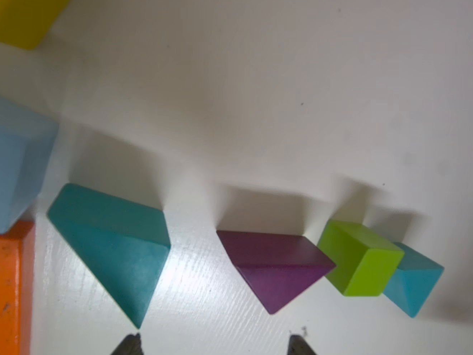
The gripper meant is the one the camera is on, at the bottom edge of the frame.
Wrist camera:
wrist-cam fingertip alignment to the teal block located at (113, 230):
4cm to the left and 4cm up.
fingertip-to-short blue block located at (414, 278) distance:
13cm.
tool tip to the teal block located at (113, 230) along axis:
1cm.
